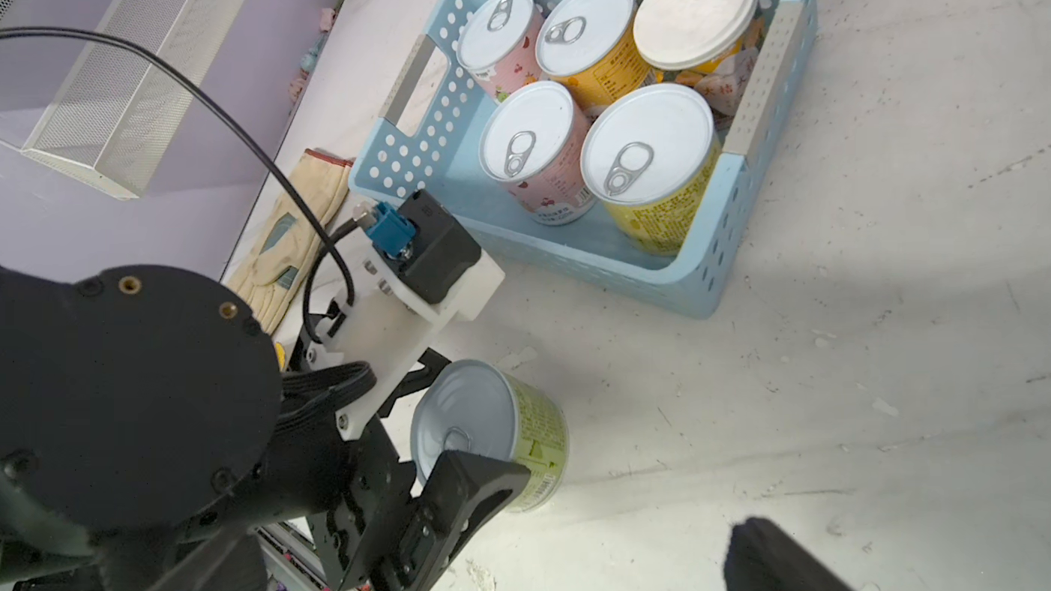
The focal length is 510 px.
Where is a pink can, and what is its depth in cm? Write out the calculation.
Pixel: (530, 148)
Edge pixels: (510, 192), (585, 116)
Apparent size = √((585 - 510)² + (192 - 116)²) = 107 px
Real size ≈ 6.7 cm
Depth = focal length · real size / apparent size = 510 · 6.7 / 107 = 31.9 cm
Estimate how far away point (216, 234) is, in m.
0.770
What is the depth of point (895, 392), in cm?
23.1
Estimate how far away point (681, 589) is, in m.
0.250
